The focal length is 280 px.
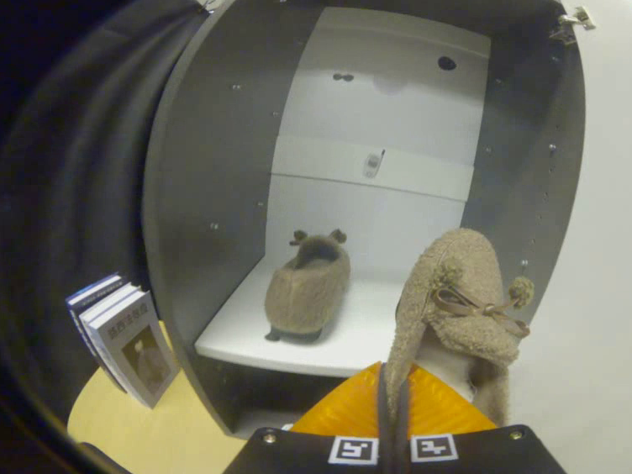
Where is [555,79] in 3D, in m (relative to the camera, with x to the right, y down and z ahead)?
(0.247, -0.225, 0.173)

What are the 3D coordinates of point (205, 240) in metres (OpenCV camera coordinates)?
(-0.108, 0.002, 0.253)

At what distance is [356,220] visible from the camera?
17.94 inches

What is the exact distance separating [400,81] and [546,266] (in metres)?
0.409

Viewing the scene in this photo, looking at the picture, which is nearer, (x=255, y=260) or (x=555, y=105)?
(x=555, y=105)

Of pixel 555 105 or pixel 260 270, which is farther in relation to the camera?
pixel 260 270

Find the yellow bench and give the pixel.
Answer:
[144, 439]

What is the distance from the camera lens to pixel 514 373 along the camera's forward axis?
0.682 ft

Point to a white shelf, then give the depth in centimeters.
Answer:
[362, 334], 25.8 centimeters

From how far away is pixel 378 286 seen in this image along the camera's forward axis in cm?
38.8

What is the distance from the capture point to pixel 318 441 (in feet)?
0.205

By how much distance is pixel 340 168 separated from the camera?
43.7cm

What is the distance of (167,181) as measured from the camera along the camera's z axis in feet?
0.579

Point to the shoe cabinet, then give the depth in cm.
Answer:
(219, 161), 25.6 cm

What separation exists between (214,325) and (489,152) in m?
0.463

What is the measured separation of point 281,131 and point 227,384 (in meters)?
0.433

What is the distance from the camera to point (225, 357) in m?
0.216

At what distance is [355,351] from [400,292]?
17.2cm

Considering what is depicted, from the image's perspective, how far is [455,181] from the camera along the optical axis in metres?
0.418

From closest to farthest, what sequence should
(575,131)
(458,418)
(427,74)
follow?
(458,418)
(575,131)
(427,74)
